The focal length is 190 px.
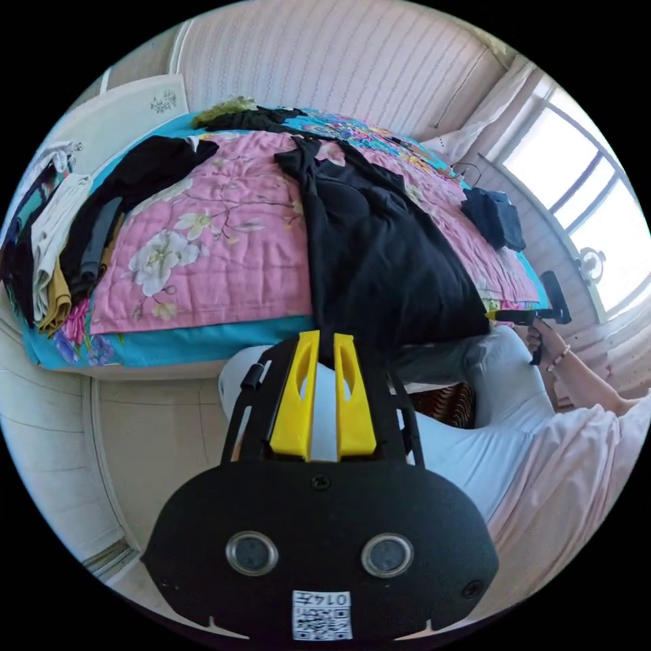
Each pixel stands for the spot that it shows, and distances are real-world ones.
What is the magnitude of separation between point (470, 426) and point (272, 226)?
799mm

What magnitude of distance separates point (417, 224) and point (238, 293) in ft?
2.058

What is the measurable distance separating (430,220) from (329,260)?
507mm

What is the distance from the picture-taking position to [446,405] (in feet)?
1.702

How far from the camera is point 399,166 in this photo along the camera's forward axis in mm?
855

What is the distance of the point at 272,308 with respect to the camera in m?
0.374

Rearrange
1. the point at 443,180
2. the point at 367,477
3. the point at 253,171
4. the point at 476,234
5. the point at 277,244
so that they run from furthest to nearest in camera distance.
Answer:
the point at 443,180 > the point at 476,234 > the point at 253,171 > the point at 277,244 > the point at 367,477

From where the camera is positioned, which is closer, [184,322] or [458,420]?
[184,322]

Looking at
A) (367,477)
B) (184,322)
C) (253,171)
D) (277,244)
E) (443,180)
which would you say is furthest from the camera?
(443,180)

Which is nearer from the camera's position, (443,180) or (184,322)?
(184,322)

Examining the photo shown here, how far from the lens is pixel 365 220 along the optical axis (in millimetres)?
491

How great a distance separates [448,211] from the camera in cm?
78.5

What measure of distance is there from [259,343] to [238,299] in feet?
0.334

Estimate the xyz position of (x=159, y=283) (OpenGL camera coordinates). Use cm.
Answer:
(-35.8, 10.4, -30.2)

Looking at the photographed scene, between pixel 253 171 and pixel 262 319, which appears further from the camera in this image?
pixel 253 171

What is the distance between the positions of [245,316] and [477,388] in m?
0.777

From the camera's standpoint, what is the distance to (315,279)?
398 millimetres

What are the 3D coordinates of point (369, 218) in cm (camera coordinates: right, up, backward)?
(12.3, 33.5, -50.0)

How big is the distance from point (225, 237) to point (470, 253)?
893 millimetres

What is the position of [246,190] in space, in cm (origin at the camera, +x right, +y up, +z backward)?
(-24.4, 42.0, -44.5)

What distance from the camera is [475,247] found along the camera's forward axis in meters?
0.692

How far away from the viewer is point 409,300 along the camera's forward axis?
46.8cm

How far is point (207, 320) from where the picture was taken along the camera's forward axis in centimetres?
34.0
